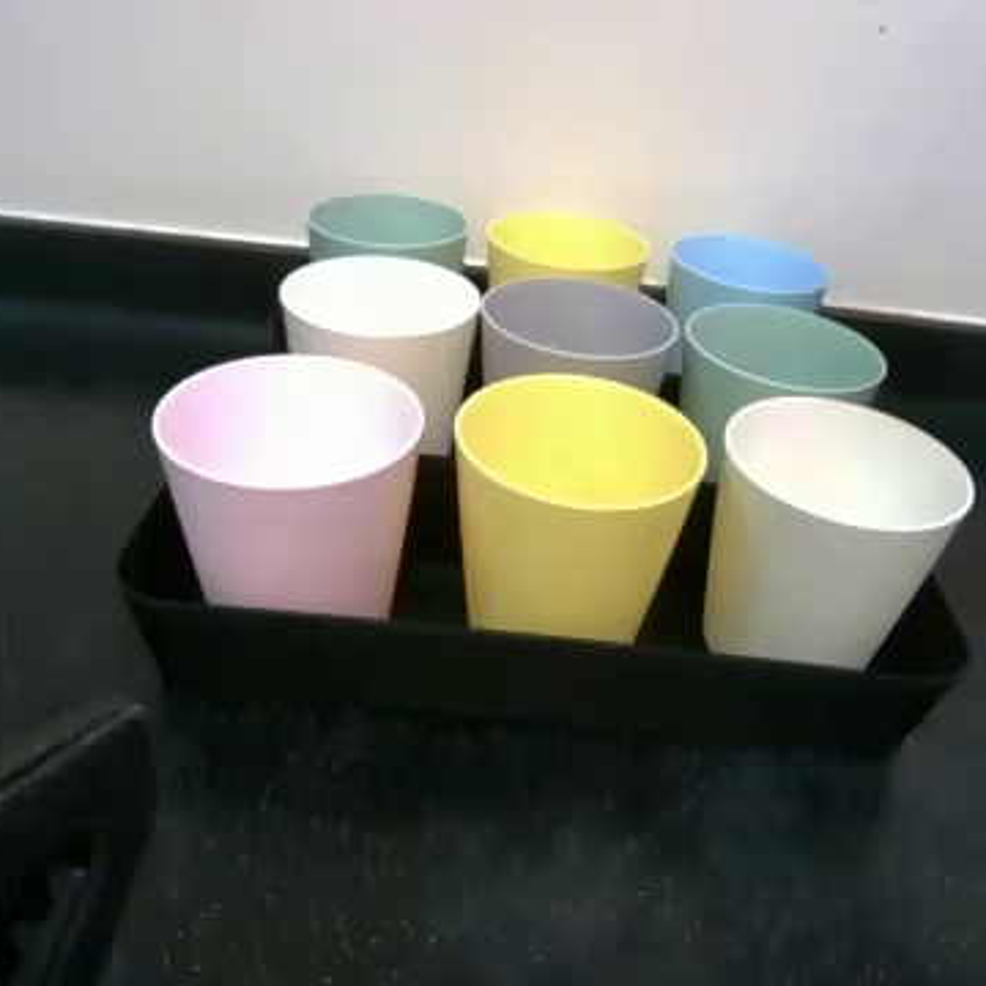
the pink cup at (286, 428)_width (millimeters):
67
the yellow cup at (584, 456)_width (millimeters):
65
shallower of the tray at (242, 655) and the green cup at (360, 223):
tray
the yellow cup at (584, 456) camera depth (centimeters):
30
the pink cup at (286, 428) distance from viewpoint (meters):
0.29
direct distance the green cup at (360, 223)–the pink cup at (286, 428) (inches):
8
